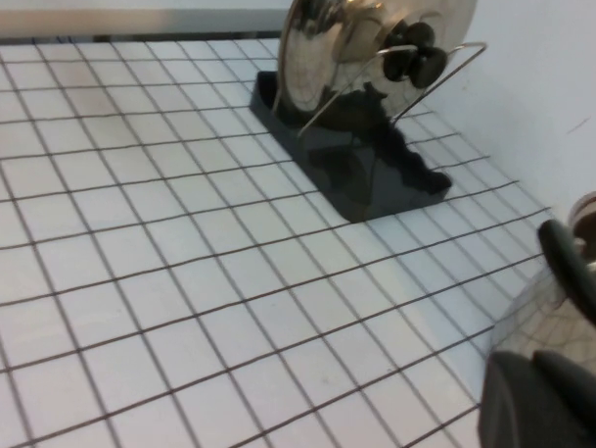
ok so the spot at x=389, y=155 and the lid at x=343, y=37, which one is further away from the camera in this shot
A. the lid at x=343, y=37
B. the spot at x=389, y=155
B. the spot at x=389, y=155
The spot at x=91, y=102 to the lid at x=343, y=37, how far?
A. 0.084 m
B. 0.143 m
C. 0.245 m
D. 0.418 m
C. 0.245 m
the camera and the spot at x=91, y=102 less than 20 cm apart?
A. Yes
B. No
B. No
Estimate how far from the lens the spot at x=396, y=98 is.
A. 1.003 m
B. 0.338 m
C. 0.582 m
C. 0.582 m
